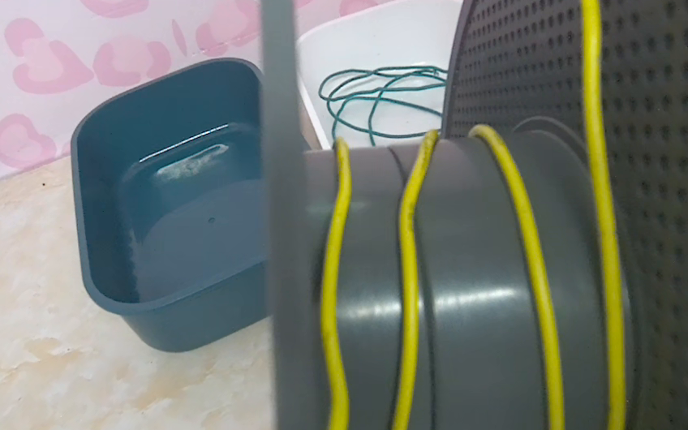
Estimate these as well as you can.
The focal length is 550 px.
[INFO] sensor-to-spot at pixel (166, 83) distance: 48 centimeters
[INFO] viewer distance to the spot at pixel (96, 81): 54 centimeters
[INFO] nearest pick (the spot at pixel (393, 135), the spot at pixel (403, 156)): the spot at pixel (403, 156)
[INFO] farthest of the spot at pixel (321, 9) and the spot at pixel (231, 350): the spot at pixel (321, 9)
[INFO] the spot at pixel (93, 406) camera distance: 34 centimeters
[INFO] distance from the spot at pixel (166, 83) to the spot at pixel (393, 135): 20 centimeters
